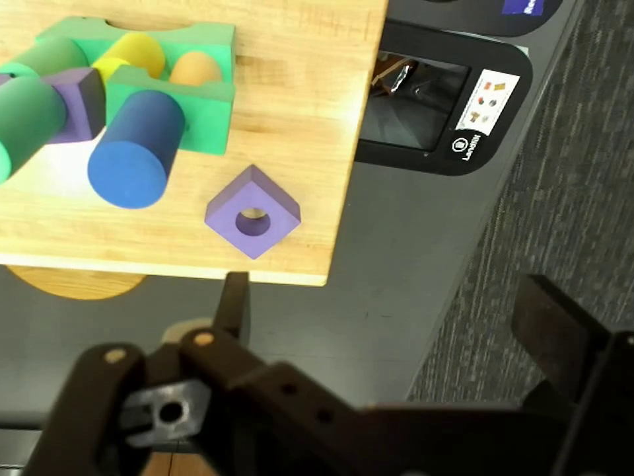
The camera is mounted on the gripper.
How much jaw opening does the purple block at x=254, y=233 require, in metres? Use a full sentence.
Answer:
The width of the purple block at x=254, y=233 is 0.082 meters.
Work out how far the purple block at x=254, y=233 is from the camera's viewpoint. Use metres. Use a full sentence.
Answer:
Measured from the camera, the purple block at x=254, y=233 is 0.526 meters away.
